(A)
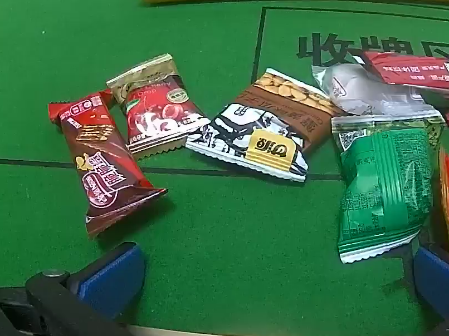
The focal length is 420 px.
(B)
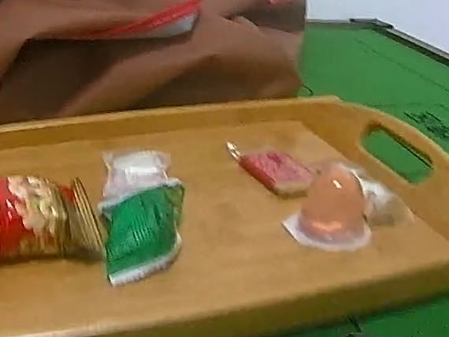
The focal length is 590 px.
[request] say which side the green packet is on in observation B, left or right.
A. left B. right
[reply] A.
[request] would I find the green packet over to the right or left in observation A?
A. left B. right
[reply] B.
